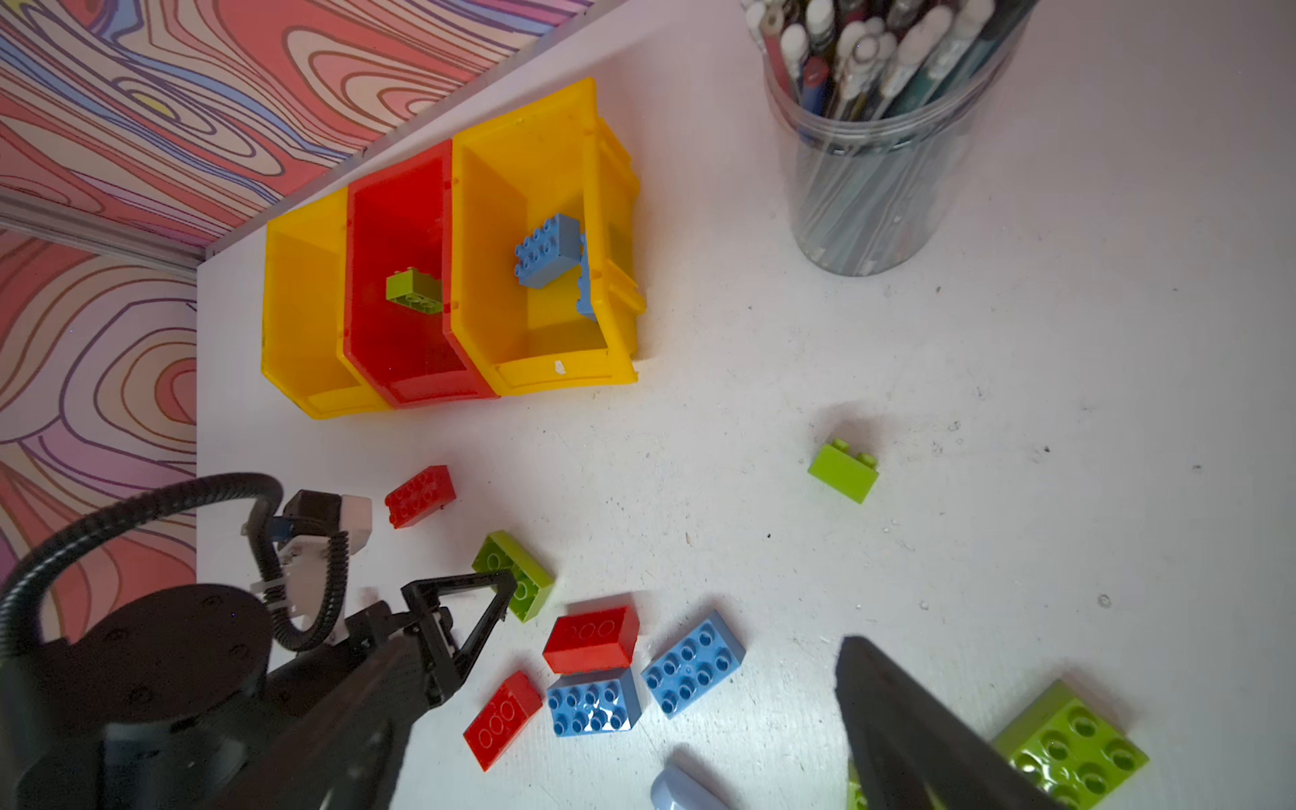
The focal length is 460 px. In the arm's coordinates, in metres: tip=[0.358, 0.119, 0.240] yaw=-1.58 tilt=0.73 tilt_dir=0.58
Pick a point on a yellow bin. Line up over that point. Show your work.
Yellow bin: at (559, 366)
Spot straight below the gripper: (771, 526)
Gap right in the image ≈ -0.133 m
Gap up in the image ≈ 0.103 m
Image right, in the arm's axes = (cos(yaw), sin(yaw)) = (cos(-1.58), sin(-1.58)) = (-0.009, -1.000)
Image up, in the arm's axes = (-sin(yaw), cos(yaw)) = (1.000, -0.009)
Move = gap right · image right + gap up · image up = -0.133 · (-0.009, -1.000) + 0.103 · (1.000, -0.009) = (0.104, 0.132) m
New position = tip + move = (0.358, 0.119) + (0.104, 0.132) = (0.462, 0.251) m
Distance to move = √(0.104² + 0.132²) = 0.168 m
Lined up before the move (within 0.02 m)? 0.168 ≥ 0.02, so no
